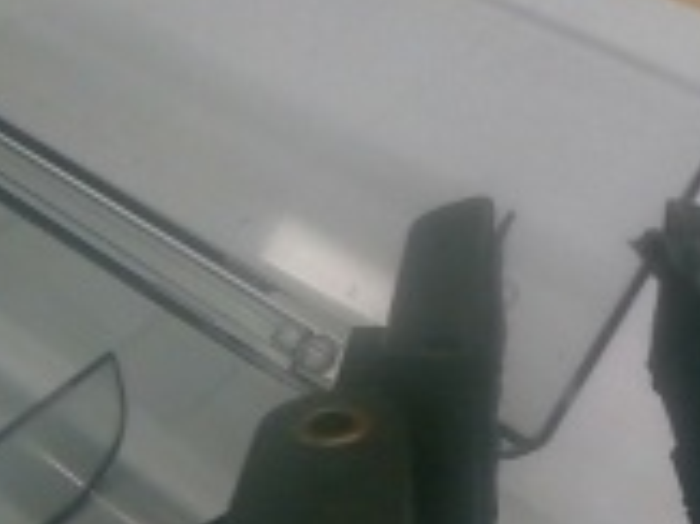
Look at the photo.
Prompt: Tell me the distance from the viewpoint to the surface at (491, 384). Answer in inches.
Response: approximately 3.0 in

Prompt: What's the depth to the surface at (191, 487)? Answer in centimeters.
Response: approximately 15.0 cm

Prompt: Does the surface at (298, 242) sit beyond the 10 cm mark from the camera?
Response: yes

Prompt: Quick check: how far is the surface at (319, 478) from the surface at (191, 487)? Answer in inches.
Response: approximately 3.5 in

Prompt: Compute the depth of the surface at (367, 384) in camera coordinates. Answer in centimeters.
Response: approximately 7.8 cm

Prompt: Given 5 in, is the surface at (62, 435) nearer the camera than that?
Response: no

